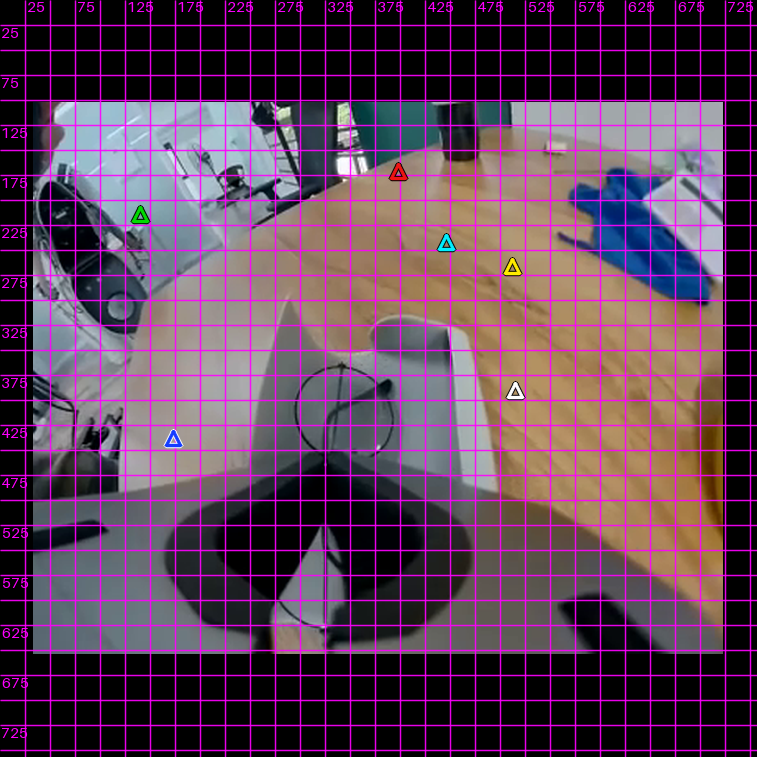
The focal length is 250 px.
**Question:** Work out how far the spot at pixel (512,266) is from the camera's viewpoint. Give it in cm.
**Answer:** 18.8

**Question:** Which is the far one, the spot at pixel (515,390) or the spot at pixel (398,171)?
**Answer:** spot at pixel (398,171)

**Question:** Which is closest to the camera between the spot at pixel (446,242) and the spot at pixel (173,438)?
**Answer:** spot at pixel (173,438)

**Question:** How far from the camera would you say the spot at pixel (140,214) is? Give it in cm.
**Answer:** 155.4

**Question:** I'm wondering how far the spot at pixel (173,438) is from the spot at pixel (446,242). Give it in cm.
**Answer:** 30.0

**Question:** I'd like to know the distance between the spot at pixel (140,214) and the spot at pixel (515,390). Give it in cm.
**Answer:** 346.5

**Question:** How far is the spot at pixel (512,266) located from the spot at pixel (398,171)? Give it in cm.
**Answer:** 31.9

